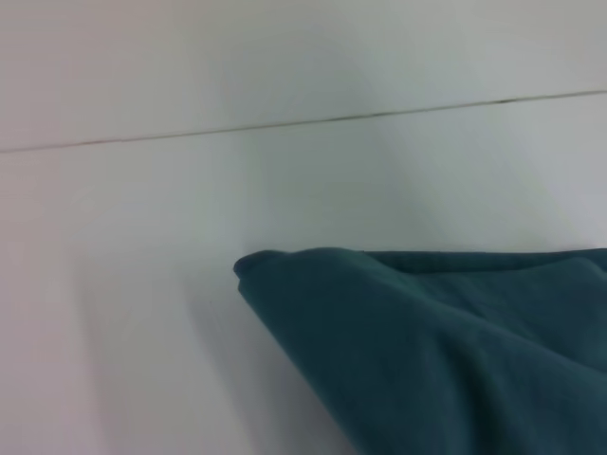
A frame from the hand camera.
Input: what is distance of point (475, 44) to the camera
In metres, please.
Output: 0.435 metres
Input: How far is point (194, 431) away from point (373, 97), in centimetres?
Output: 23.4 centimetres
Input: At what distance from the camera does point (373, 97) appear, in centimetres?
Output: 37.1 centimetres
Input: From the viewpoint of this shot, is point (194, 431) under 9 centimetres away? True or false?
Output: false
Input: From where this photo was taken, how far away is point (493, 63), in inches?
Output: 16.9 inches
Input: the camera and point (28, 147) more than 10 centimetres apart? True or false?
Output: true
